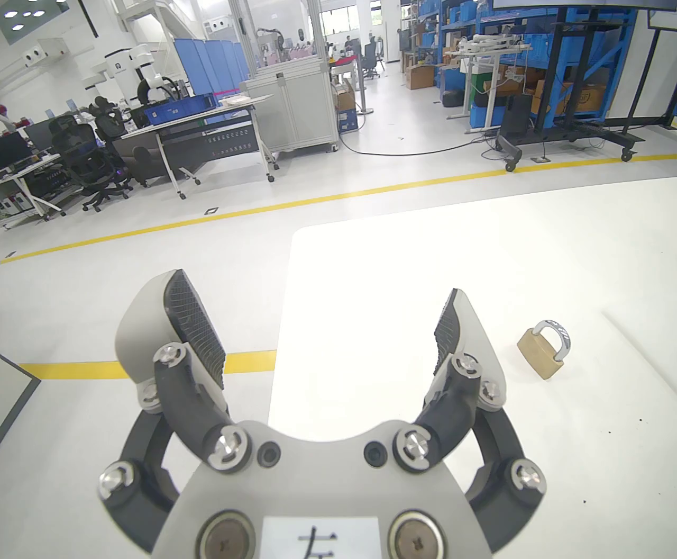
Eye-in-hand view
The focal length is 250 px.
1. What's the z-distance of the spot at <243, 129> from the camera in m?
Approximately 2.61 m.
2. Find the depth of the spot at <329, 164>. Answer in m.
Somewhere near 2.79 m.
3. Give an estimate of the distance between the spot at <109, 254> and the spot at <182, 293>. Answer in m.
2.90 m or so.
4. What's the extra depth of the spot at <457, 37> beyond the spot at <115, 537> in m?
My estimate is 3.23 m.
